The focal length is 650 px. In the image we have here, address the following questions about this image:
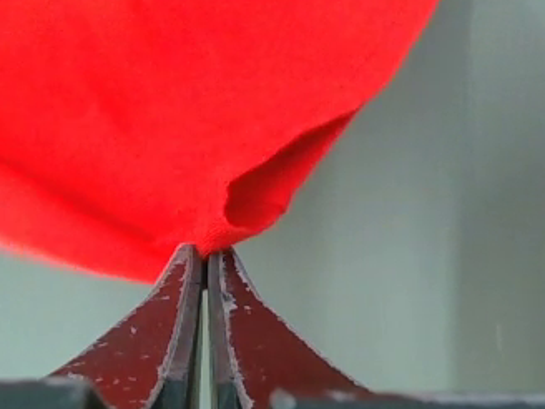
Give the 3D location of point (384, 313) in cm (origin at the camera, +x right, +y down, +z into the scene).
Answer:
(5.8, 5.6, 35.0)

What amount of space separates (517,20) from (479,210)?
10.5cm

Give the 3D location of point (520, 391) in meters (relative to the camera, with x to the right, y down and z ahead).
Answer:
(0.119, 0.090, 0.328)

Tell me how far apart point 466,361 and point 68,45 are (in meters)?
0.29

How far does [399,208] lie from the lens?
35.6 cm

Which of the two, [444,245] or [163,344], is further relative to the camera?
[444,245]

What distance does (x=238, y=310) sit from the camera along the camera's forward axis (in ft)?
0.34

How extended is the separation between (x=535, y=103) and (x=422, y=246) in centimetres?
9.5

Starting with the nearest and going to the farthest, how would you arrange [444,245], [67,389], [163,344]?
[67,389] < [163,344] < [444,245]

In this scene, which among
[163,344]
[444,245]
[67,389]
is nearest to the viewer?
[67,389]

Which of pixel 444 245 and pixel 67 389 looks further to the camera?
pixel 444 245

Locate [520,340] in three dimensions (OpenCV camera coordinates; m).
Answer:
(0.121, 0.066, 0.332)

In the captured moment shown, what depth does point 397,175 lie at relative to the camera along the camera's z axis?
0.36 m

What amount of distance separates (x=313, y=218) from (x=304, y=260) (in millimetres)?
23

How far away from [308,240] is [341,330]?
0.168 ft

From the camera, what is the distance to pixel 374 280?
35.3cm

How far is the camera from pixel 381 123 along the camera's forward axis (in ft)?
1.20

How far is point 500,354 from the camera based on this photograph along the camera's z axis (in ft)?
1.09

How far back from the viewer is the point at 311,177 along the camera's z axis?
370 millimetres

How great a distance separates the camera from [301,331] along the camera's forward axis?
359mm

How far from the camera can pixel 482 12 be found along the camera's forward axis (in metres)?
0.36

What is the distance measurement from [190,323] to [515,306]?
0.891 ft
